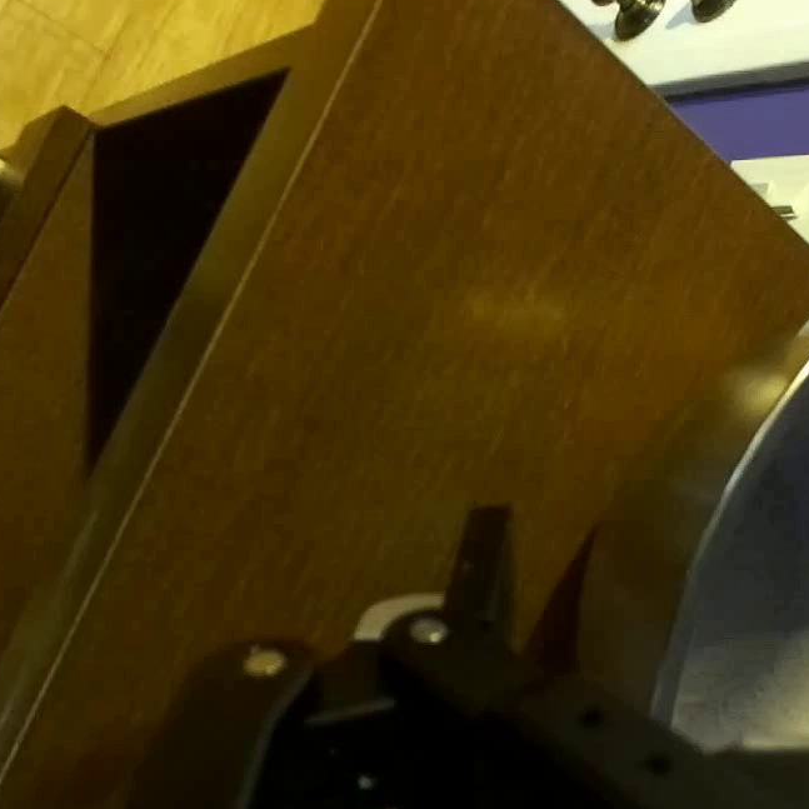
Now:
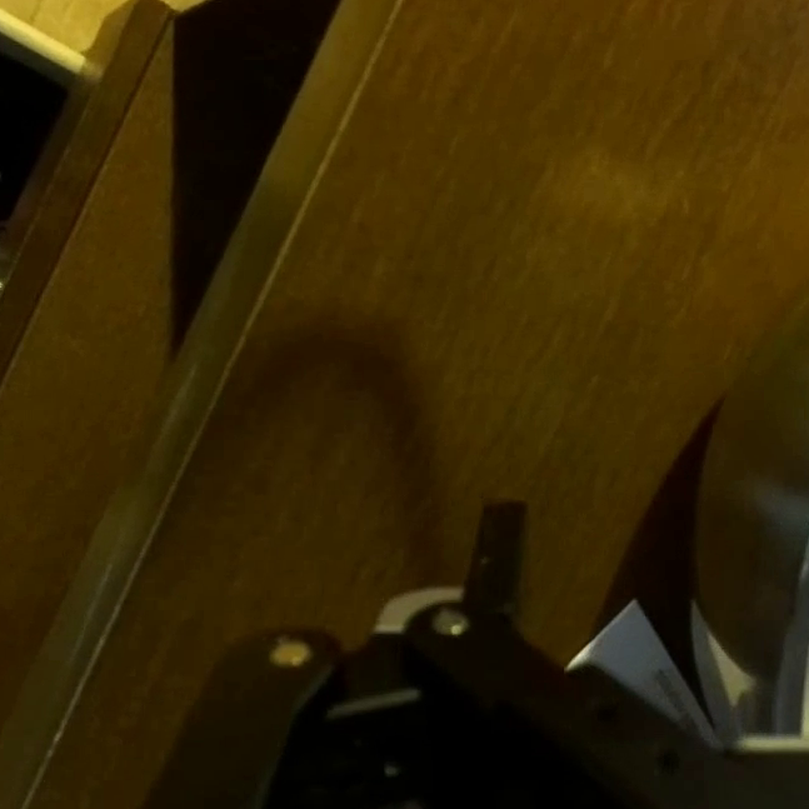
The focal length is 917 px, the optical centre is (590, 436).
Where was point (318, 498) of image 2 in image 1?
[215, 630]
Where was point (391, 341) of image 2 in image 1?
[286, 481]
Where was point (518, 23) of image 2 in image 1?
[402, 194]
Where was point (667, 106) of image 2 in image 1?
[543, 258]
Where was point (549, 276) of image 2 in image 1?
[437, 413]
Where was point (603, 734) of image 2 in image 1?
on the gripper
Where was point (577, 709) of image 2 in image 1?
on the gripper
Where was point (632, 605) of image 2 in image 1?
hidden
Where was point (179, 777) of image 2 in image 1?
on the gripper
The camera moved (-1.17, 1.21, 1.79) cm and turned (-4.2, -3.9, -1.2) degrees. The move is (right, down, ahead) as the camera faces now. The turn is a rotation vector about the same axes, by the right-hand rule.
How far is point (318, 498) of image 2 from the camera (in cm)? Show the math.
In image 1: (215, 630)
Lens distortion: small
Without the rotation = (215, 630) rotated by (4.2, 3.9, 1.2) degrees = (287, 550)
Disparity in y = 550 - 498 = 52 px
Pixels from centre = 550 - 436 = 114 px
Depth = (focal length * move down - pixels from centre * move ahead) / disparity = (917 * 1.21 - 114 * 1.79) / 52 = (1109.57 - 204.06) / 52 = 905.51 / 52 = 17.4 cm
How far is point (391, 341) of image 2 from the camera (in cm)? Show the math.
In image 1: (286, 481)
Lens distortion: small
Without the rotation = (286, 481) rotated by (4.2, 3.9, 1.2) degrees = (354, 408)
Disparity in y = 408 - 341 = 67 px
Pixels from centre = 408 - 436 = -28 px
Depth = (focal length * move down - pixels from centre * move ahead) / disparity = (917 * 1.21 - (-28) * 1.79) / 67 = (1109.57 - (-50.12)) / 67 = 1159.69 / 67 = 17.3 cm
